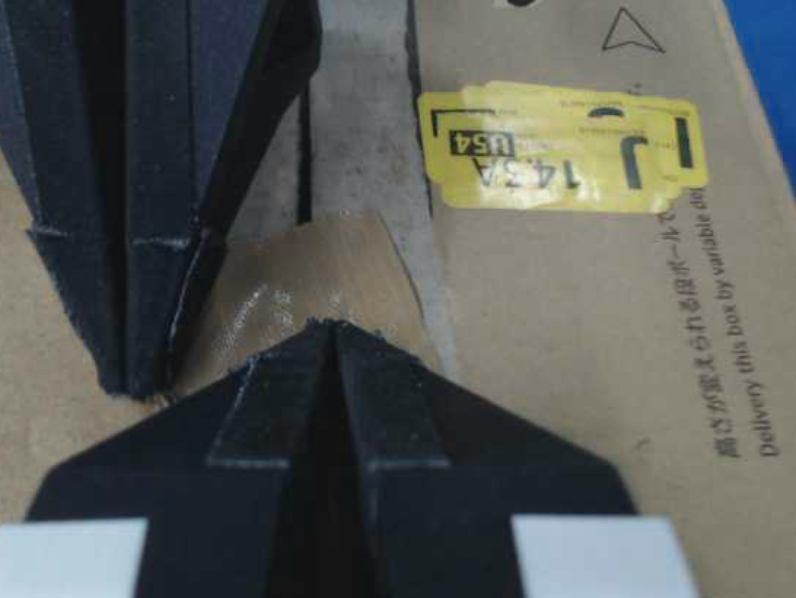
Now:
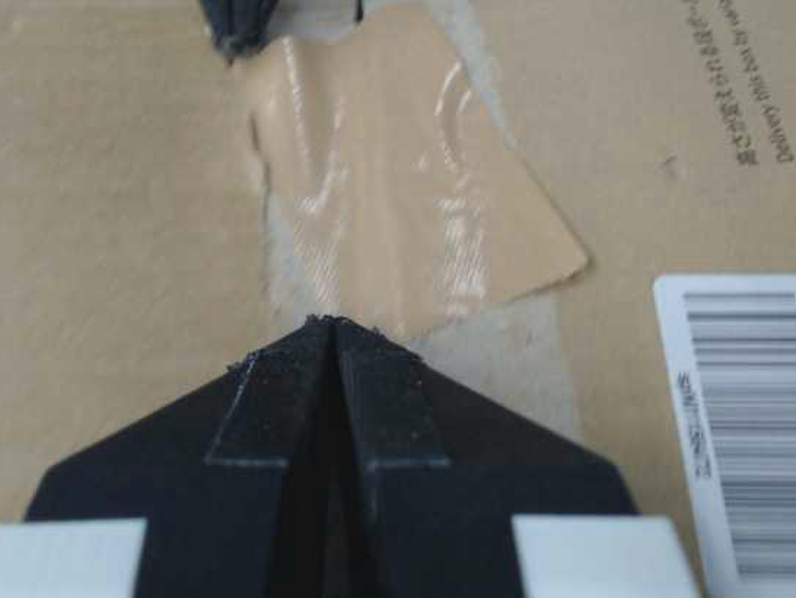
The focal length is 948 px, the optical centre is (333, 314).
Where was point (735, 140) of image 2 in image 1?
[714, 424]
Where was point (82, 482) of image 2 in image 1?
on the gripper
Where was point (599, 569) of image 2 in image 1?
on the gripper
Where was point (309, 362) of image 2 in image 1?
on the gripper
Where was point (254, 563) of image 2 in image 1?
on the gripper
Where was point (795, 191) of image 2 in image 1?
[779, 497]
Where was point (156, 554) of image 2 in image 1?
on the gripper
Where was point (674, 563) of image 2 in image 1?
on the gripper
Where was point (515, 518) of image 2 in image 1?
on the gripper
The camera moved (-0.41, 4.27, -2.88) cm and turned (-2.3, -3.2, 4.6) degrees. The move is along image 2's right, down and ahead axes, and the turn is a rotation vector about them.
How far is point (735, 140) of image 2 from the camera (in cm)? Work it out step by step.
Match in image 1: (714, 424)
Lens distortion: small
Corrected for the turn = (714, 424) rotated by (2.3, 3.2, -4.6) degrees = (782, 354)
Shift in y = 354 - 140 = 214 px
Pixels from centre = 354 - 314 = 40 px
Depth = (focal length * move down - pixels from centre * move ahead) / shift = (948 * 4.27 - 40 * (-2.88)) / 214 = (4047.96 - (-115.2)) / 214 = 4163.16 / 214 = 19.5 cm
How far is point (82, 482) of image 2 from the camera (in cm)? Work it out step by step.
Match in image 1: it moves with the camera, so can't triangulate
Estimated depth: about 9.4 cm
